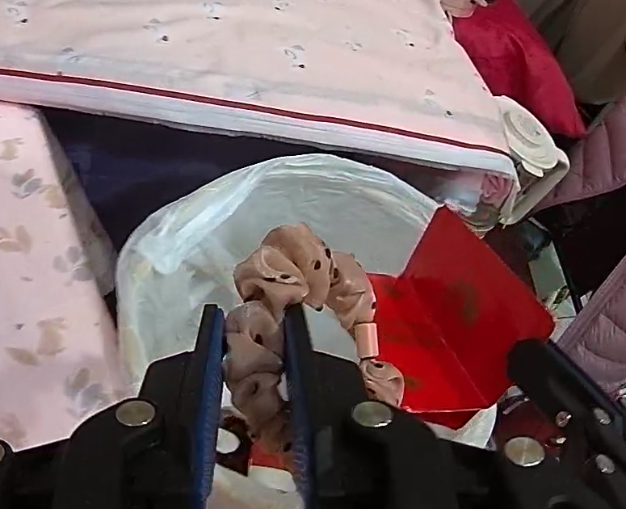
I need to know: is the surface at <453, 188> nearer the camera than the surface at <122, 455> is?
No.
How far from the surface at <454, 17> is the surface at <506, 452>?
Approximately 31in.
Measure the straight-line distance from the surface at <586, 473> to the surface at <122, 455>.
Approximately 4in.
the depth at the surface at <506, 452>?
Approximately 3in.
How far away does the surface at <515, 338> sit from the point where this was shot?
Approximately 7in.
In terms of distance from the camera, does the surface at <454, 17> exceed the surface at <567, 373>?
Yes.
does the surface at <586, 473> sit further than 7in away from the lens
No.
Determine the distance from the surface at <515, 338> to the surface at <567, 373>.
Approximately 1in.
